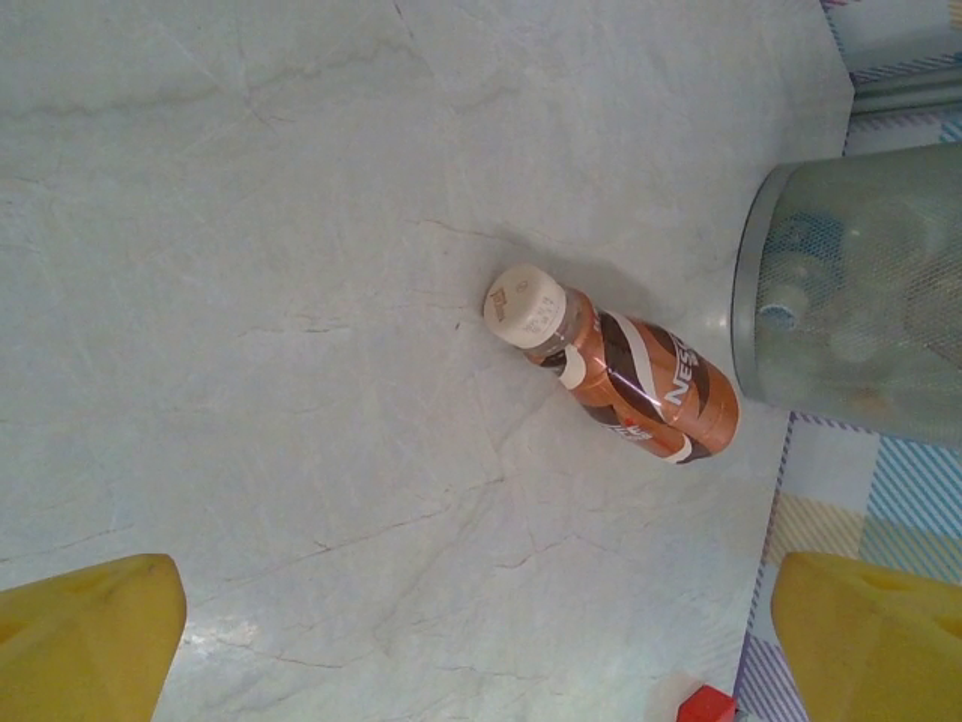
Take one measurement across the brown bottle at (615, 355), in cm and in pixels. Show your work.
Actual span ≈ 4.7 cm
Edge pixels: (585, 406), (637, 320)
Span in the image = sqrt((637 - 585)^2 + (406 - 320)^2) = 100 px
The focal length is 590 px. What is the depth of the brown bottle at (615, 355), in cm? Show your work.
Depth = focal length * actual span / span in the image = 590 * 4.7 / 100 = 27.7 cm
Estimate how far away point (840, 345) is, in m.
0.430
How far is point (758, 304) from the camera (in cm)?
46.4
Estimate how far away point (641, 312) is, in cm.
35.8
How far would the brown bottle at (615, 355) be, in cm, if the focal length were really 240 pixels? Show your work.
Depth = focal length * actual span / span in the image = 240 * 4.7 / 100 = 11.3 cm
